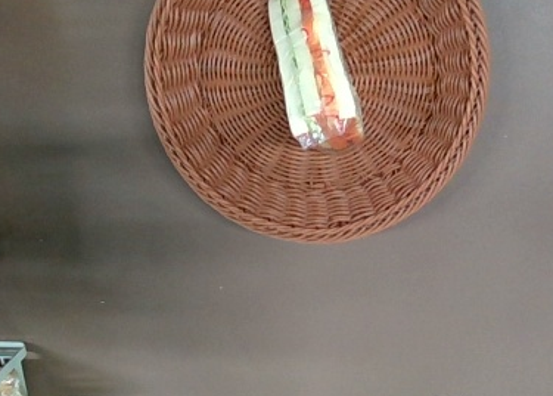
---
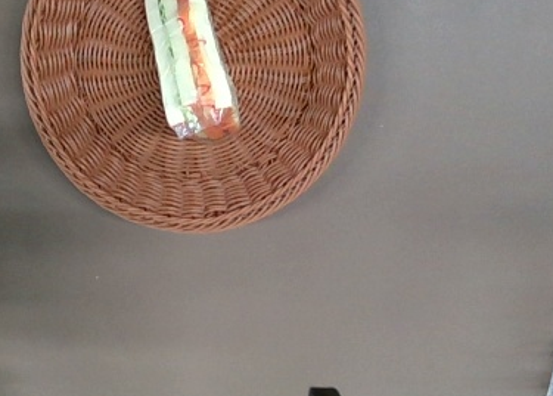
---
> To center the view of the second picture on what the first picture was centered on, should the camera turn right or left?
left
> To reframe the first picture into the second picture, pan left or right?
right
